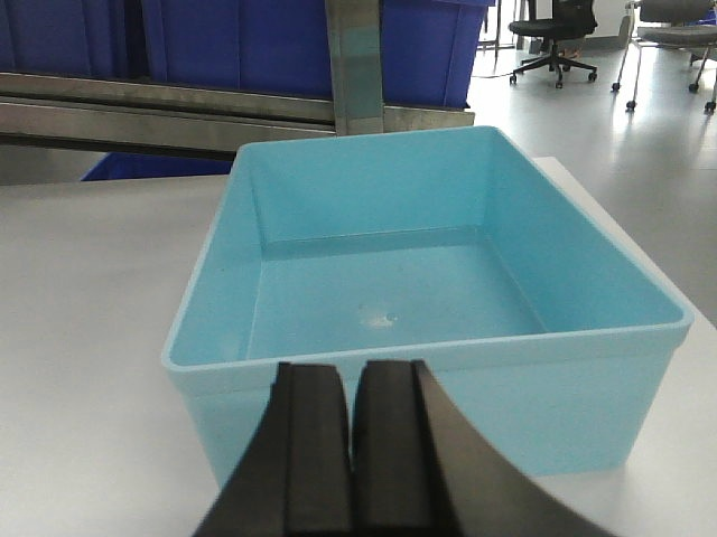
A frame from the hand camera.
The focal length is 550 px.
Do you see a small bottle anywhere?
No
Between the spot at 53,271 and the spot at 678,442, which is further from where the shot was taken? Tell me briefly.
I'd go with the spot at 53,271.
